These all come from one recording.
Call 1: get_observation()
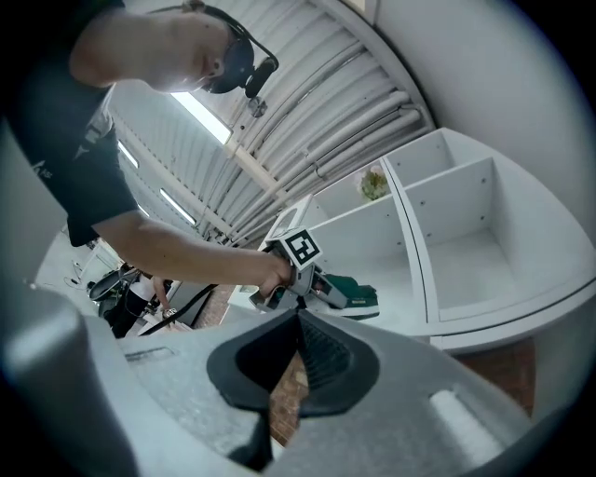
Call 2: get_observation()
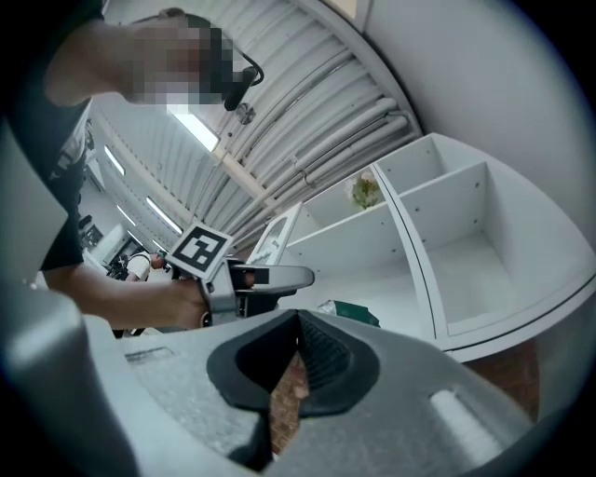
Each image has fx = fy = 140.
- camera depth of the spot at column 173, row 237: 12.0 feet.
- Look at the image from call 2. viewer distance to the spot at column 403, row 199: 1.0 feet.
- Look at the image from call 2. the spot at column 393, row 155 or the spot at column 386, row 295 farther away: The spot at column 393, row 155.
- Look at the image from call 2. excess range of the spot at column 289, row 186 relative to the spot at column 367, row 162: 1.6 feet.
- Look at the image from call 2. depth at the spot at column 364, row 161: 3.6 feet.
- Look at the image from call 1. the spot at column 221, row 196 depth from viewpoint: 9.1 feet.
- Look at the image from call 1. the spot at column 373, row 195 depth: 1.7 feet.
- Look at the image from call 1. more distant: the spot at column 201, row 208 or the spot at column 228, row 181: The spot at column 201, row 208.
